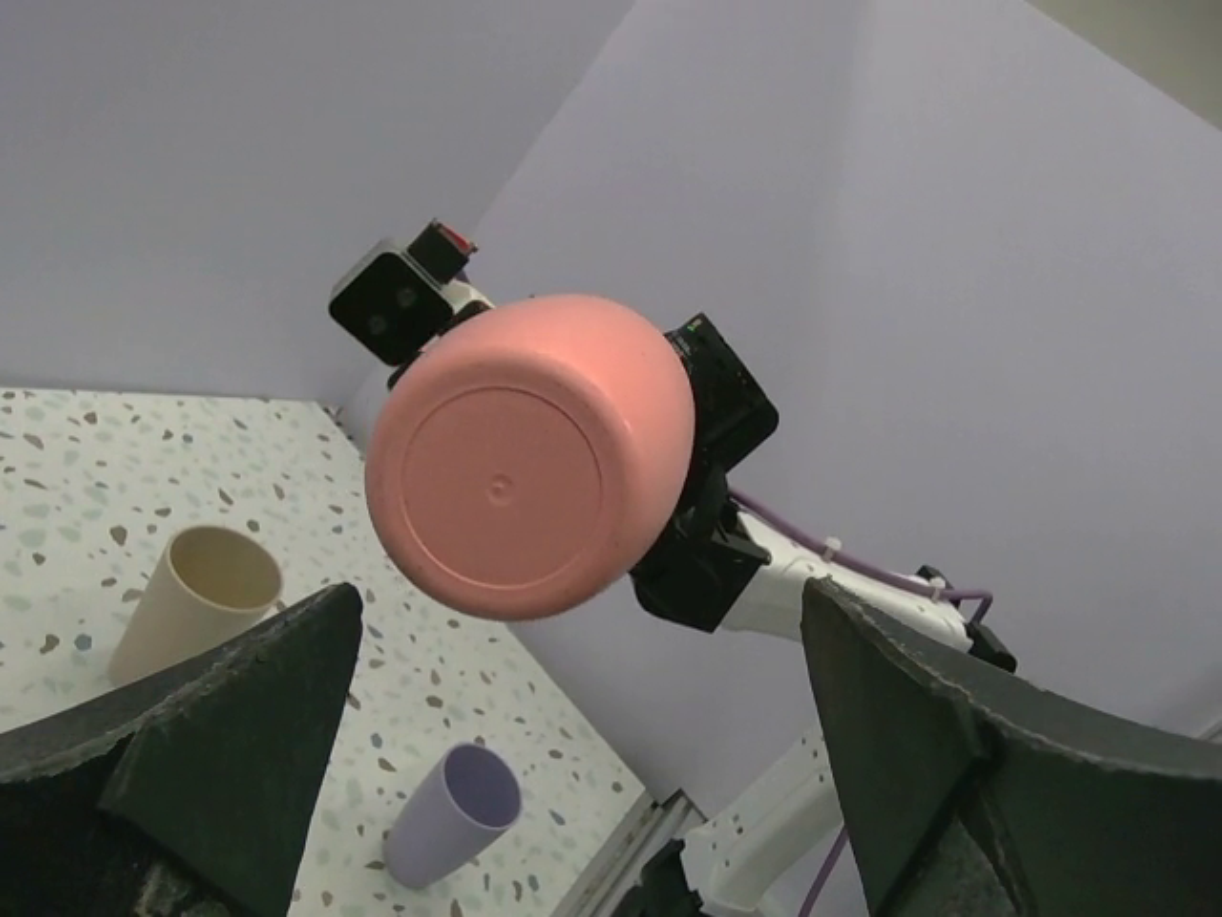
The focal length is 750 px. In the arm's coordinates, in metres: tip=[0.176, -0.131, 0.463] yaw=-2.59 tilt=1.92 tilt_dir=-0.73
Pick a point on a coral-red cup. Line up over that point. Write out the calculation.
Coral-red cup: pixel (527, 463)
Spot straight below the gripper: (582, 587)
Error right in the image ≈ -0.025 m
Error up in the image ≈ -0.004 m
Image right, in the arm's axes = (cos(yaw), sin(yaw)) = (cos(-2.59), sin(-2.59)) = (-0.852, -0.524)
Image up, in the arm's axes = (-sin(yaw), cos(yaw)) = (0.524, -0.852)
Move = error right * image right + error up * image up = -0.025 * (-0.852, -0.524) + (-0.004) * (0.524, -0.852) = (0.019, 0.017) m
Goal = tip + move = (0.176, -0.131) + (0.019, 0.017) = (0.195, -0.114) m
Length of the move = sqrt(0.019^2 + 0.017^2) = 0.025 m
Lined up to begin with (within 0.02 m)? 0.025 >= 0.02, so no
